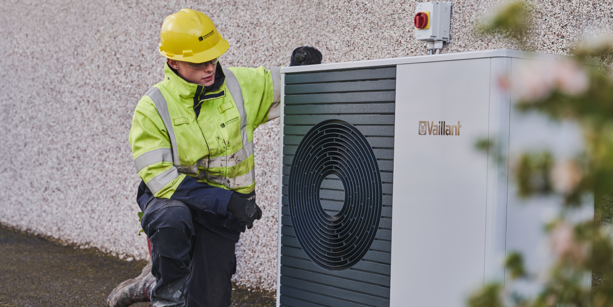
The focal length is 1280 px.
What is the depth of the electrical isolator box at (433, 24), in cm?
555.5
